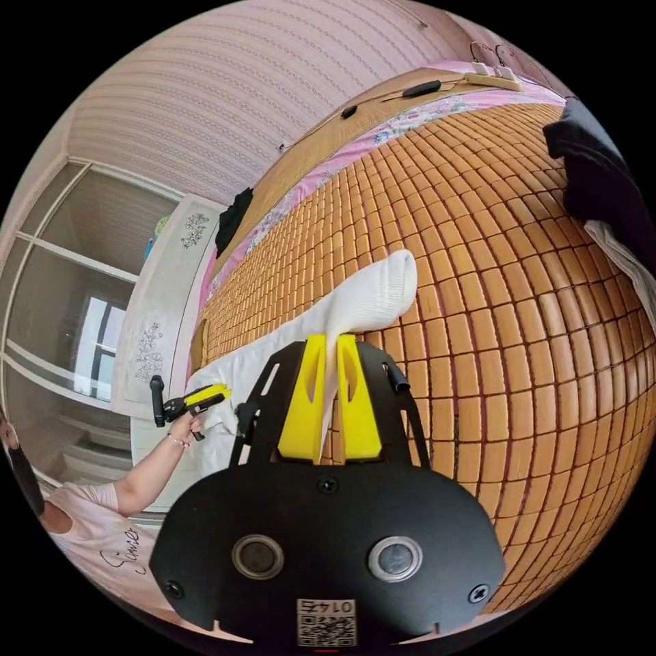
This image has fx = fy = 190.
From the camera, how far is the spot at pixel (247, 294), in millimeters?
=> 539 millimeters.
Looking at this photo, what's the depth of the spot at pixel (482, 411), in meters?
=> 0.12 meters.
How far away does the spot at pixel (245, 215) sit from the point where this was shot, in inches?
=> 40 inches.
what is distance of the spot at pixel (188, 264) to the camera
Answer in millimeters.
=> 1174 millimeters.
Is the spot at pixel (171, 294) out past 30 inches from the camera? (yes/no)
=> Yes.
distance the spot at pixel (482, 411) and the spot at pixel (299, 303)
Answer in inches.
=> 12 inches.
